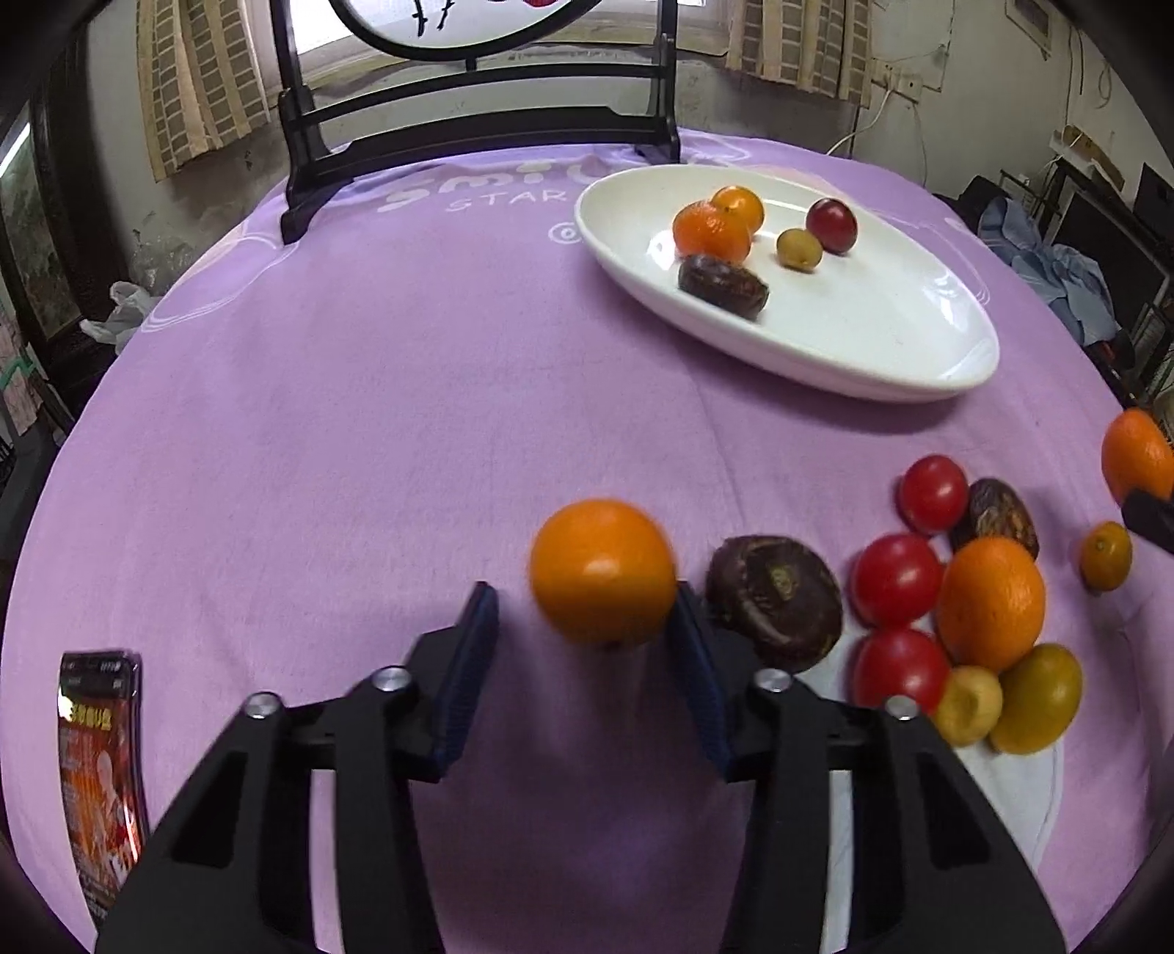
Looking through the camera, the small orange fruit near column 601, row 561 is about 4 in away.
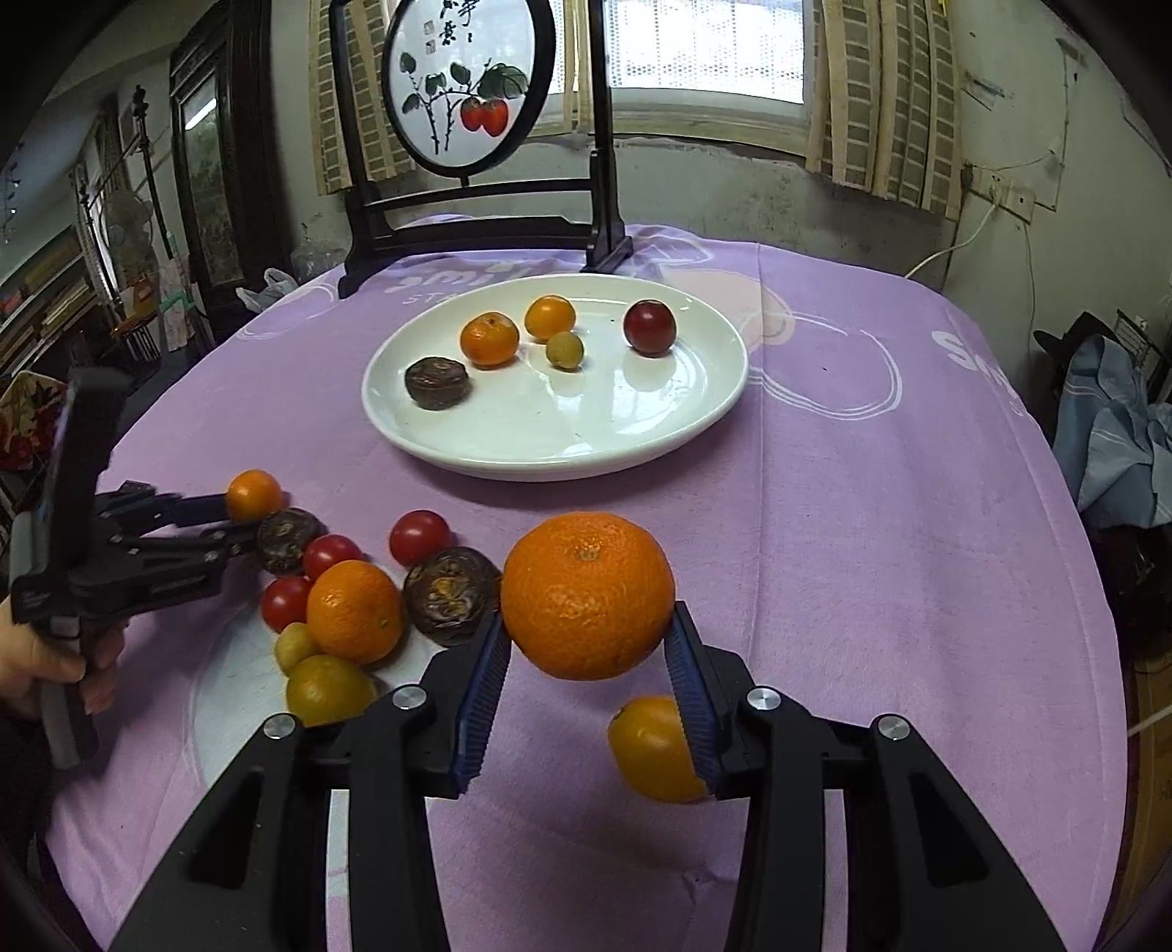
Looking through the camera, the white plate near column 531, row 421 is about 11 in away.
